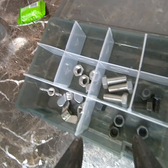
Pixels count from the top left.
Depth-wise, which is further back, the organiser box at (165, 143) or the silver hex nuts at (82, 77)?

the silver hex nuts

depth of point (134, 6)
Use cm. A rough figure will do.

approximately 25 centimeters

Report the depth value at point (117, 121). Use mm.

approximately 224 millimeters

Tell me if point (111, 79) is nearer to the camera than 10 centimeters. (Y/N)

N

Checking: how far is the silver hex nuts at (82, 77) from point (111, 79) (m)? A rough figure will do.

approximately 0.07 meters

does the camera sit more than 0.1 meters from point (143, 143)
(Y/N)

N

